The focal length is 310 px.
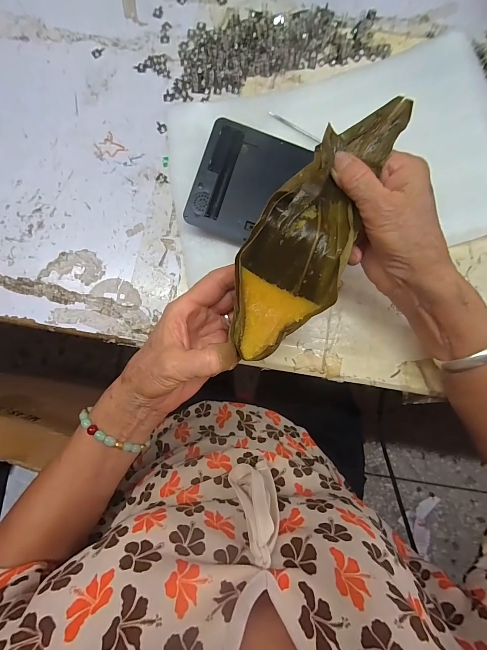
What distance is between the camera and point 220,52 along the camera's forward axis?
0.337 metres

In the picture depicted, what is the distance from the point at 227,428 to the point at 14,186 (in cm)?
34.9

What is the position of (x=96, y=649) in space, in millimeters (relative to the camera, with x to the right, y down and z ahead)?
(-71, 156, 152)

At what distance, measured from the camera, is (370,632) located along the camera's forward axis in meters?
0.161

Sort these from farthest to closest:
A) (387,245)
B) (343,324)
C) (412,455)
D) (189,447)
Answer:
(412,455) → (189,447) → (343,324) → (387,245)

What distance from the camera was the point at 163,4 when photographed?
1.140ft

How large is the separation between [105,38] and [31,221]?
22.0 cm

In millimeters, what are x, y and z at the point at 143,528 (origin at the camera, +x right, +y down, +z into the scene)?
(-68, 138, 214)

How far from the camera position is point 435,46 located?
31.3cm

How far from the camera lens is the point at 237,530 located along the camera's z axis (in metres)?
0.227

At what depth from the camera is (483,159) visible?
0.302 meters

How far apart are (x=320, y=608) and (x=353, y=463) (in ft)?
1.058

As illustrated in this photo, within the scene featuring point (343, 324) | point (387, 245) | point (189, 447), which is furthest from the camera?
point (189, 447)

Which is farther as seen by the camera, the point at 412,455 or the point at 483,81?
the point at 412,455

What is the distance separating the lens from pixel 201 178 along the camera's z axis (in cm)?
29.5

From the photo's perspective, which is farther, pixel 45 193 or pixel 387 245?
pixel 45 193

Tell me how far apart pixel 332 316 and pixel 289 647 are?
235 mm

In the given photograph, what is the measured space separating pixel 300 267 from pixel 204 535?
200mm

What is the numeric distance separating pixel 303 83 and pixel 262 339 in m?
0.295

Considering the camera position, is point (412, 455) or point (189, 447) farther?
point (412, 455)

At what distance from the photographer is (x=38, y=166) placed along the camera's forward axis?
1.072 ft

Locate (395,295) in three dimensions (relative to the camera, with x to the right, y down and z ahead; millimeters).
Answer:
(118, -23, 245)

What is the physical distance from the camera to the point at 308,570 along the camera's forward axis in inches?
7.82
